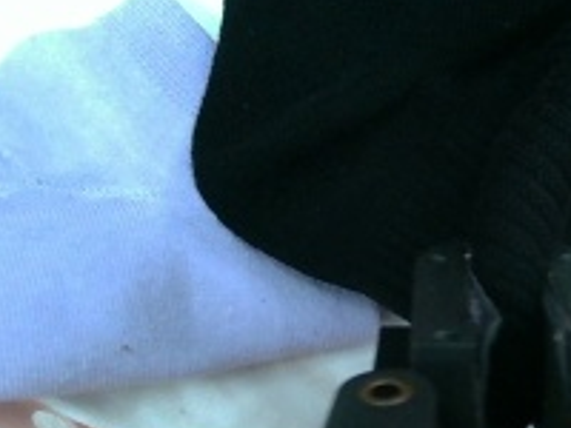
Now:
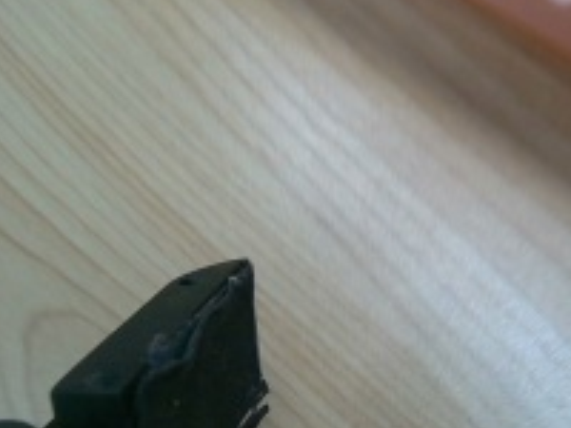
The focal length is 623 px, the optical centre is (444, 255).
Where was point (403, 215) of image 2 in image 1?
out of view
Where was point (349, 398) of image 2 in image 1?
out of view
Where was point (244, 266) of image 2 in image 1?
on the gripper
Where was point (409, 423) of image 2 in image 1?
out of view
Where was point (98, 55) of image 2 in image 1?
out of view
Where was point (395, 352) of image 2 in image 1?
out of view
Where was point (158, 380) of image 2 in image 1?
on the gripper
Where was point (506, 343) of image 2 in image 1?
out of view
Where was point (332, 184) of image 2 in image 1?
out of view
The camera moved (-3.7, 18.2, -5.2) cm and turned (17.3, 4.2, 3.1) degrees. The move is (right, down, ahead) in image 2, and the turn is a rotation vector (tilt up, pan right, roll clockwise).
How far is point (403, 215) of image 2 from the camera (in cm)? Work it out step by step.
In image 1: out of view, so can't triangulate
Depth by eye ≈ 13.6 cm
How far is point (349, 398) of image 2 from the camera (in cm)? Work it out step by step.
In image 1: out of view, so can't triangulate
Depth by eye ≈ 12.2 cm
